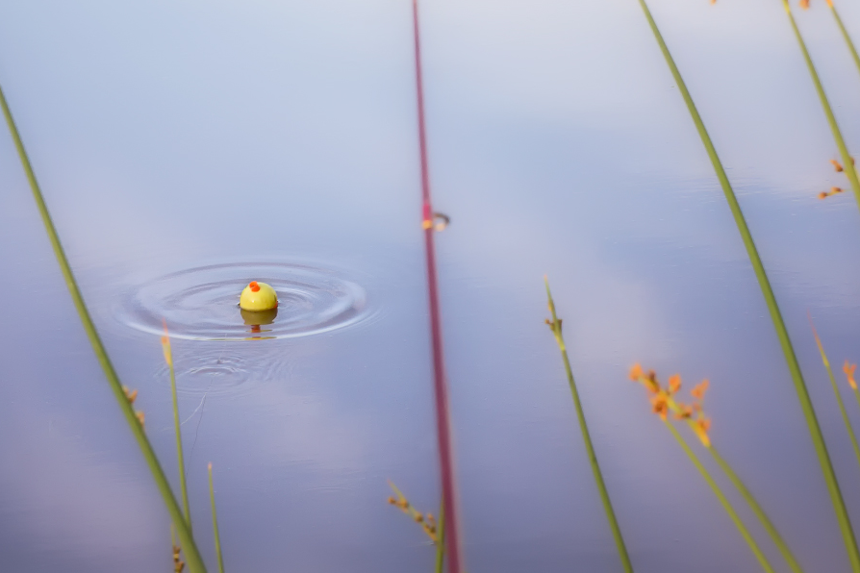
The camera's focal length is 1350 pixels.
Q1. The tall grass stalk at <177, 421> — depth?
A1. approx. 746 mm

